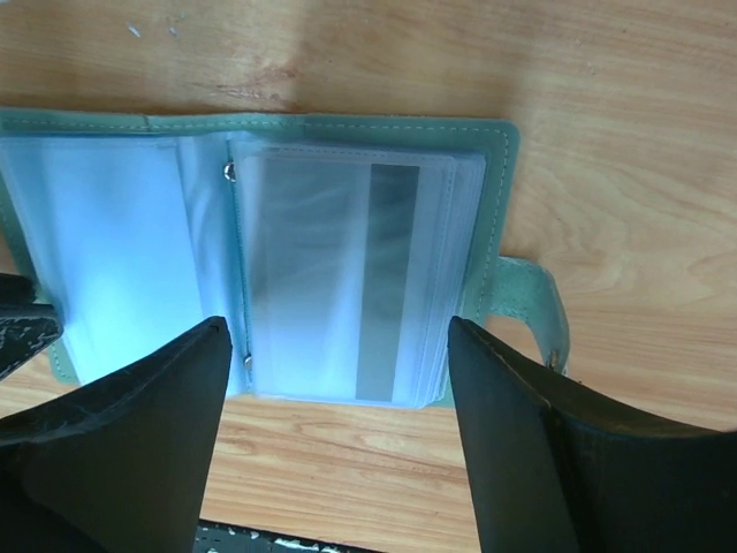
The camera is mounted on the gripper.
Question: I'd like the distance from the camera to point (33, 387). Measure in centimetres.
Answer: around 19.2 cm

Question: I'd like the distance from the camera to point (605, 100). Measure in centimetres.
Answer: around 13.3 cm

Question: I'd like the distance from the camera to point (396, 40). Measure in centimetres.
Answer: around 12.6 cm

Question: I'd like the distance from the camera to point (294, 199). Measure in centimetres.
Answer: around 13.8 cm

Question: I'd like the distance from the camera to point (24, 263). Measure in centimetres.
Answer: around 15.8 cm

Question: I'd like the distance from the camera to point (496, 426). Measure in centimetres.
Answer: around 10.3 cm

